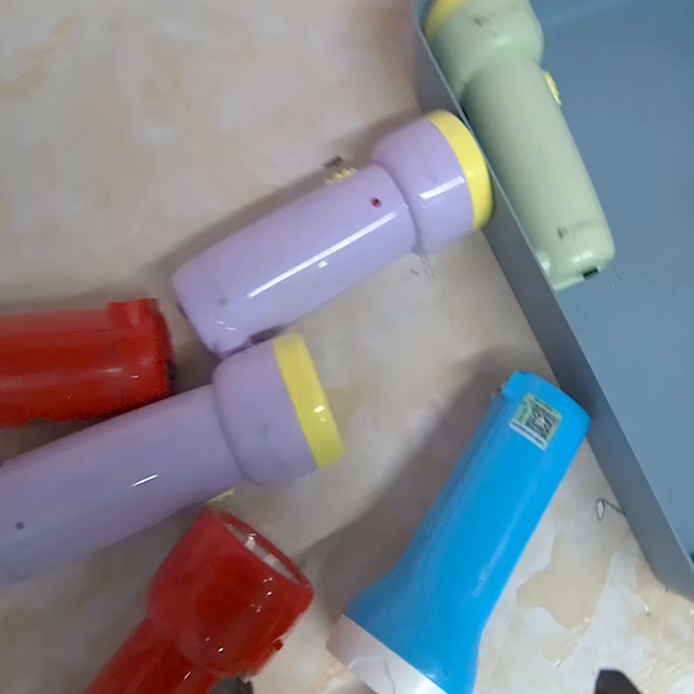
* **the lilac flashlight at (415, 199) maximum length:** 0.12 metres
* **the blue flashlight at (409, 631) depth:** 0.17 metres
